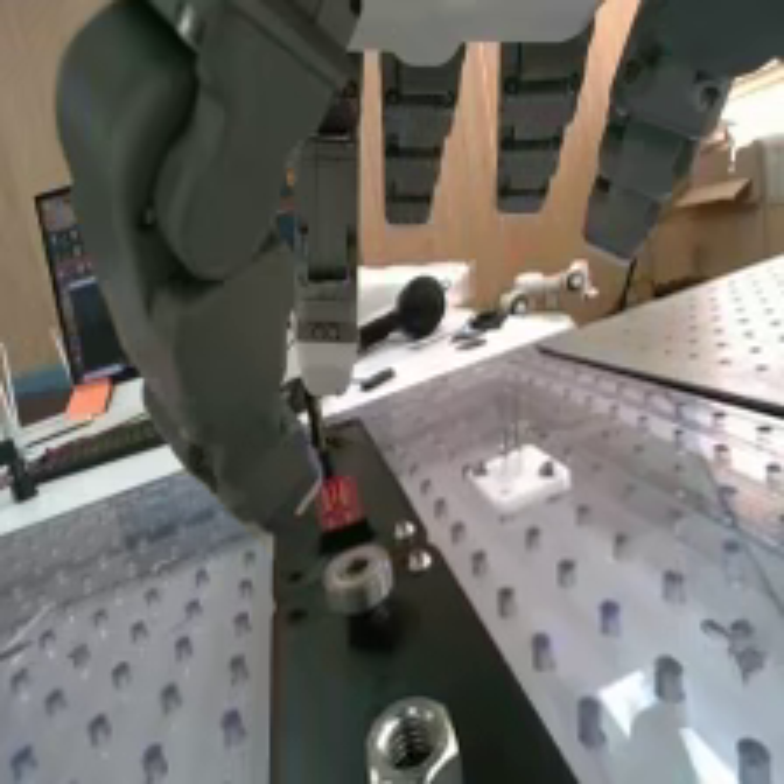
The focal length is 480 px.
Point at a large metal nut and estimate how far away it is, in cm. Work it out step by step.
Position in the image: (414, 743)
Edges: (369, 740), (456, 740)
Size in the image = 456 - 369 = 87 px
Physical size: about 1.9 cm
Distance from the camera = focal length * physical size / size in the image = 480 * 1.9 / 87 = 10.5 cm
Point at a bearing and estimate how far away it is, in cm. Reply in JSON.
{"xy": [358, 579], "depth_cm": 15.9}
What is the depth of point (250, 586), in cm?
22.3
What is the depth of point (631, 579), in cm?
16.3
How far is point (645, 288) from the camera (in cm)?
305.8
